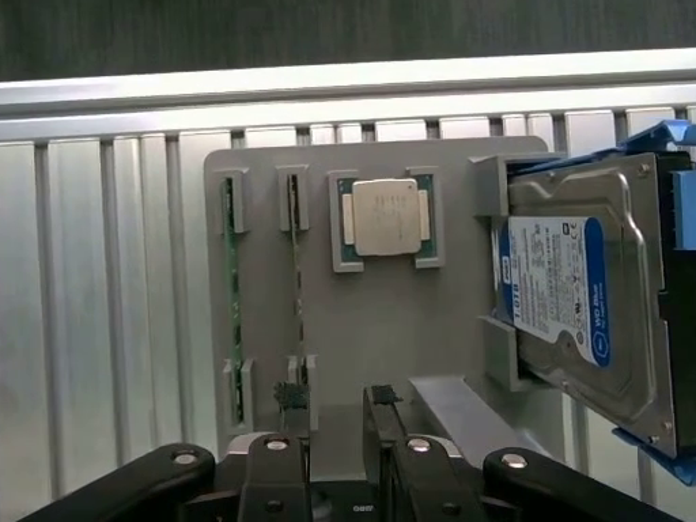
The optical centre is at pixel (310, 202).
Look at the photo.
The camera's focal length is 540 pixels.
Locate the square silver processor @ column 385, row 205 in 3D relative to the camera. Output x, y, z in inches, where the axes are x right, y up, z backward. 1.7, -0.1, -12.0
